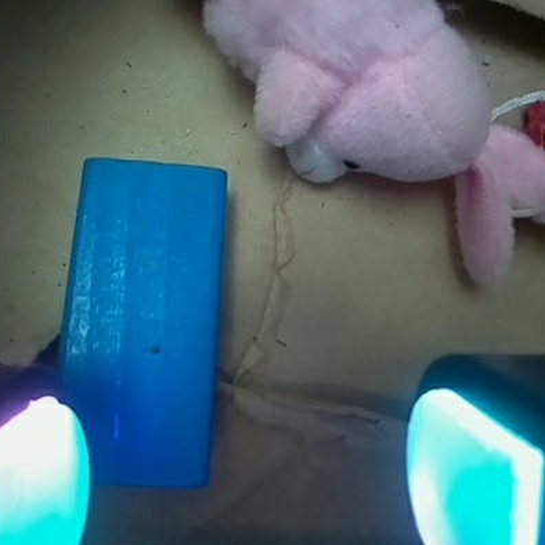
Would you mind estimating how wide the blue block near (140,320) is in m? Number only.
0.030
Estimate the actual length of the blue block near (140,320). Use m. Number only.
0.063
